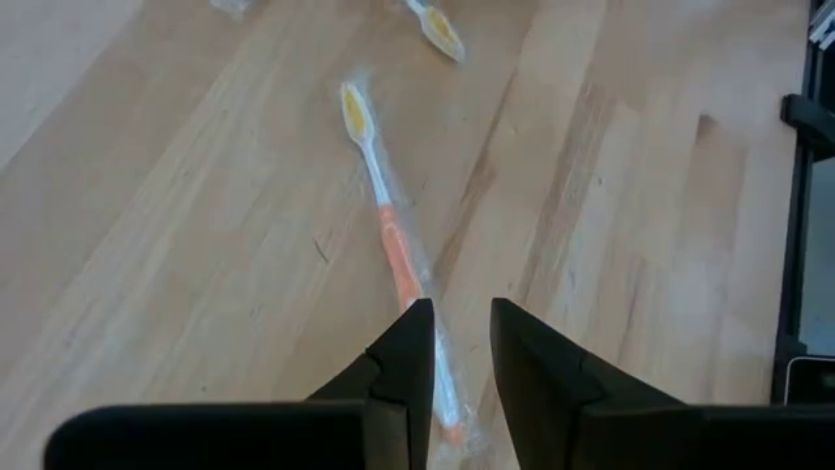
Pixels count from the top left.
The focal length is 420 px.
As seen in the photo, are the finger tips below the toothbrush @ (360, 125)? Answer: yes
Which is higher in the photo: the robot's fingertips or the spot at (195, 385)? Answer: the robot's fingertips
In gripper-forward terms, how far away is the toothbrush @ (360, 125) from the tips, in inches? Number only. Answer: 5.3
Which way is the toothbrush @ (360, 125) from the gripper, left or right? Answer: left
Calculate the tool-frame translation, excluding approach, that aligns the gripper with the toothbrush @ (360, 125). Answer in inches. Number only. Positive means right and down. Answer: (-1.7, -1.4)
